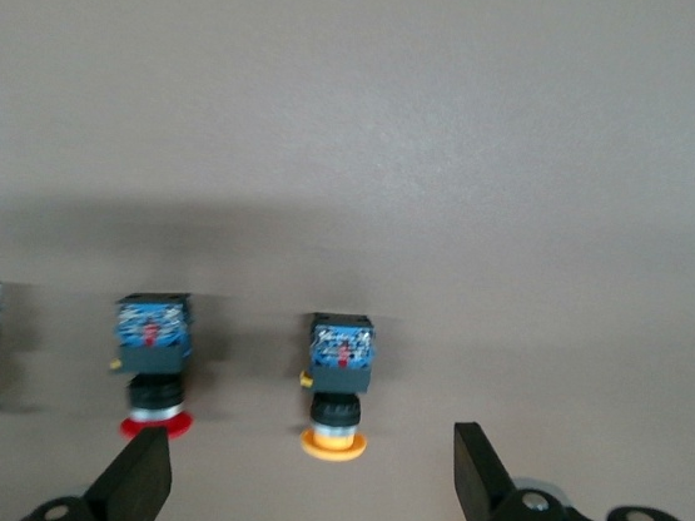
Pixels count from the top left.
The scene depth at the point at (127,172) is 27.1 centimetres.
Straight-line distance, the point at (261,135) to the point at (127,172): 7.8 centimetres.
The camera is separated from the point at (39,292) by 27.7 centimetres.
The point at (388,43) is at a depth of 27.2 centimetres.
The point at (144,31) sits 25.9 centimetres from the camera.
